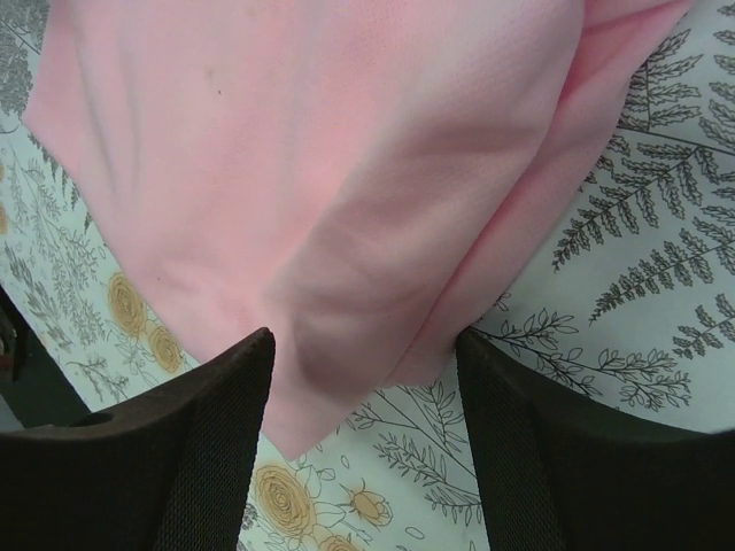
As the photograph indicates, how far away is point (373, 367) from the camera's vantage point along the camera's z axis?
153 mm

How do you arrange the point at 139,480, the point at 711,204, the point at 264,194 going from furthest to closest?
the point at 264,194 → the point at 711,204 → the point at 139,480

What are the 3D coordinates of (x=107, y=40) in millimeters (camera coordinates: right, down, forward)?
(-111, -102, 190)

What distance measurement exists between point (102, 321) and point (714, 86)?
0.32 m

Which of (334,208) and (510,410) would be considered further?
(334,208)

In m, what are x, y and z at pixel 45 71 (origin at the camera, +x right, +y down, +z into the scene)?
(-0.163, -0.106, 0.226)

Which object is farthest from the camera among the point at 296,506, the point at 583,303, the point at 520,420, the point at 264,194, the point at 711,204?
the point at 296,506

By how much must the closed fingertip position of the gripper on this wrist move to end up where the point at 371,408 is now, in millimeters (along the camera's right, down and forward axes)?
(3, 32, 32)

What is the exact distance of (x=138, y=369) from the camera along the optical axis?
10.89 inches

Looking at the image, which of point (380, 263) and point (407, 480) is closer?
point (380, 263)

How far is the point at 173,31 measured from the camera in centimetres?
16.8

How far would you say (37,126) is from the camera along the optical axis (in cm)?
23.8

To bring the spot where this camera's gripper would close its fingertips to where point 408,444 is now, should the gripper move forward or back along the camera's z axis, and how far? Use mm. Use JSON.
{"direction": "forward", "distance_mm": 26}

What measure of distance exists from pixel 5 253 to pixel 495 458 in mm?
410

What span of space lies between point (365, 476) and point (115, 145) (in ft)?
0.60

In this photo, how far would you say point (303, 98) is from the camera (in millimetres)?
142

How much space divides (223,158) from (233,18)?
4.7cm

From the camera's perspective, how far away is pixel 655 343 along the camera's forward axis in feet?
0.40

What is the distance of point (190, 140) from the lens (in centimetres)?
17.4

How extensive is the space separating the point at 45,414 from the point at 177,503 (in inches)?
15.49

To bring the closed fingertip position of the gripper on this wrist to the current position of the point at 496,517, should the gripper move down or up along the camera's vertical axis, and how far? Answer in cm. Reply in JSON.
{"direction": "down", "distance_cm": 3.6}

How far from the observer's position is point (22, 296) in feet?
1.16

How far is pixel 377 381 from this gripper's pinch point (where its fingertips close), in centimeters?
1.9

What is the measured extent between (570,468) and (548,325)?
7.6cm

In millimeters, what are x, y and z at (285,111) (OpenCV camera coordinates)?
(-27, -56, 148)

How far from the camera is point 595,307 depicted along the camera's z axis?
0.13 m

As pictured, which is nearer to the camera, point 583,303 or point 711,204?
point 711,204
